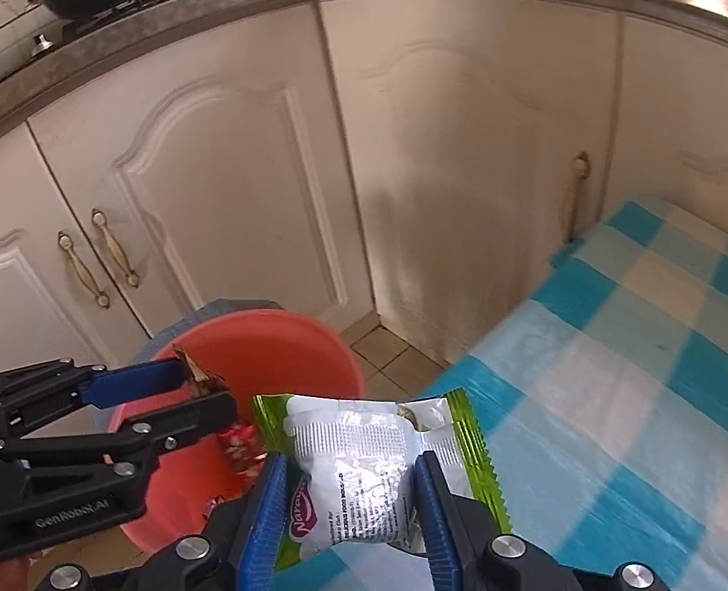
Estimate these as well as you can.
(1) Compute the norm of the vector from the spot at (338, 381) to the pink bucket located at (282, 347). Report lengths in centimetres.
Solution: 7.3
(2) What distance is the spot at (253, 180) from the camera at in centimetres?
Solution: 61.0
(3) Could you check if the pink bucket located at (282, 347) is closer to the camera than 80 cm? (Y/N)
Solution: Y
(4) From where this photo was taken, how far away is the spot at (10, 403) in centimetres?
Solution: 14.4
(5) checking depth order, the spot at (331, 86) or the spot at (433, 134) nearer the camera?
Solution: spot at (433, 134)
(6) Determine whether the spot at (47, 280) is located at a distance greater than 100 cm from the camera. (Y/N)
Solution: N
